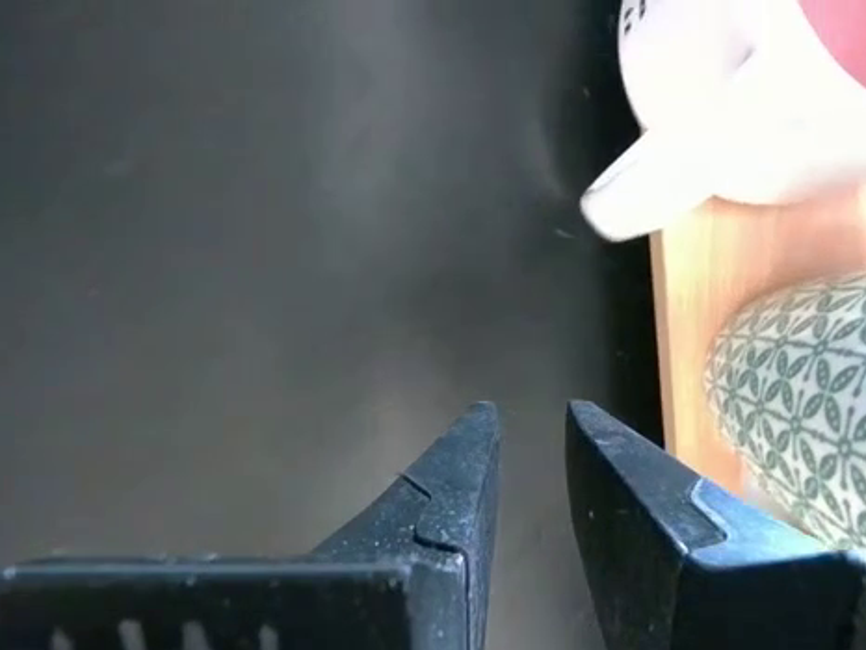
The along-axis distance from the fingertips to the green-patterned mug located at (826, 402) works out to 2.5 centimeters.
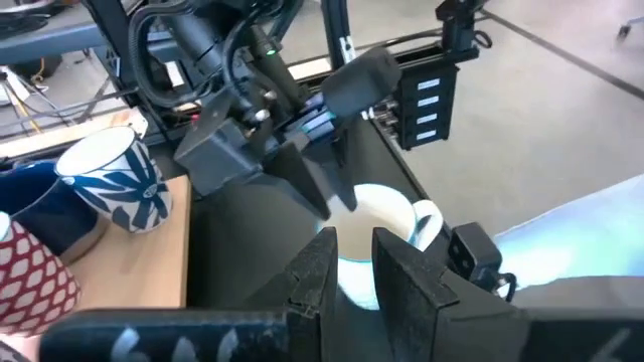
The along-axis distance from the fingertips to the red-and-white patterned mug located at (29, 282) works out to 13.8 centimeters.
